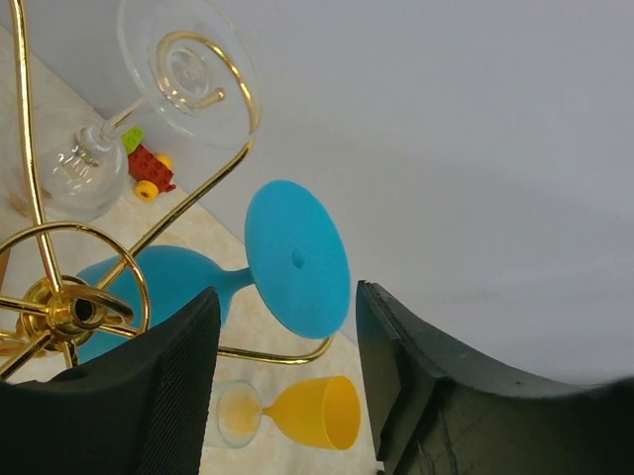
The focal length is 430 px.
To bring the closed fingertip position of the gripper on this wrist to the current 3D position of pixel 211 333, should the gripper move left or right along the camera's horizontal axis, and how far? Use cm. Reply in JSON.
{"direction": "left", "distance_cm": 2.1}

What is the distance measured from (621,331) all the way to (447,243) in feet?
1.09

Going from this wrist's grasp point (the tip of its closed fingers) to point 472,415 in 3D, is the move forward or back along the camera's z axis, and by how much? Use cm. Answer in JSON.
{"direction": "back", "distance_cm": 9.6}

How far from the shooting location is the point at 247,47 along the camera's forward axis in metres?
0.42

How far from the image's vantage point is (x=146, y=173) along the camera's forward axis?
0.52 meters

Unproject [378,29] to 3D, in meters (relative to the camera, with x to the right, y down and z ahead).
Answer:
(0.055, -0.189, 0.389)

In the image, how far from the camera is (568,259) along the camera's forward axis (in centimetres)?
58.3

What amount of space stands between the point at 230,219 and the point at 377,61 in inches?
12.80

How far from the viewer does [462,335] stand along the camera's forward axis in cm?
78.9

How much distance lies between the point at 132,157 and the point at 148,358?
480 mm

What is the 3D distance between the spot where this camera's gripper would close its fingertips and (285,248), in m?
0.05

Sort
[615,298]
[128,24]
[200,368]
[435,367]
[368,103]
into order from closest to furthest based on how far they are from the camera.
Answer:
[435,367]
[200,368]
[128,24]
[368,103]
[615,298]

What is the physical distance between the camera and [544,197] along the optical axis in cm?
50.8

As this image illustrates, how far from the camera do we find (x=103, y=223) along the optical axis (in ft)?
1.59

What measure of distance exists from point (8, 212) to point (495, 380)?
0.47 m

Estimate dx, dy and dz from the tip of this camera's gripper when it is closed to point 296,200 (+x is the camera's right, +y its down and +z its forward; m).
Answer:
(-0.002, -0.037, 0.057)

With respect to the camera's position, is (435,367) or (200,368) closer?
(435,367)

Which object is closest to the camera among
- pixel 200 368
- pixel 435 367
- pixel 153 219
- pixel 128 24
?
pixel 435 367

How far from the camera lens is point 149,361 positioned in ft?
0.27

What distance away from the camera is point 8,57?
43.6 cm

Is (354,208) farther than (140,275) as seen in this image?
Yes

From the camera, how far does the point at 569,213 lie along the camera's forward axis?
521 millimetres

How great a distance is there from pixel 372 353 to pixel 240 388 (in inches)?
20.91

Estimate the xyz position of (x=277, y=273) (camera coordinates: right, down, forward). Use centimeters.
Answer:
(-1.7, 1.5, 18.1)

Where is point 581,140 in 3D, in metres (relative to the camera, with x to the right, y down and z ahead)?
(0.264, -0.098, 0.442)

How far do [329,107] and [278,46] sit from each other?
8.3cm
